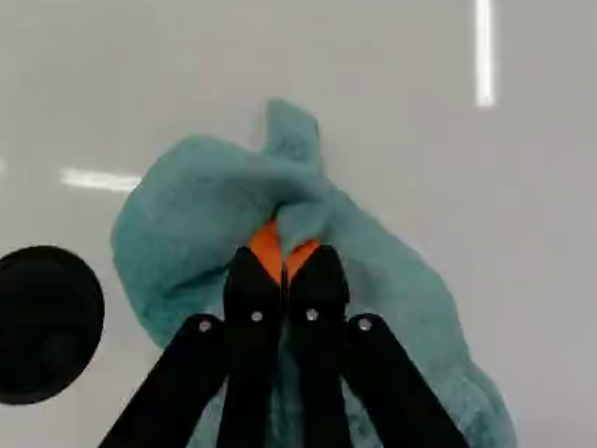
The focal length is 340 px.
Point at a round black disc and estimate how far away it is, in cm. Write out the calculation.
Pixel: (32, 325)
Edge pixels: (30, 247), (30, 404)
Apparent size = 404 - 247 = 157 px
Physical size ≈ 9.0 cm
Distance = focal length · physical size / apparent size = 340 · 9.0 / 157 = 19.5 cm
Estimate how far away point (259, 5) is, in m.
0.26
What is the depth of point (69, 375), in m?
0.20
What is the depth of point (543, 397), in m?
0.19
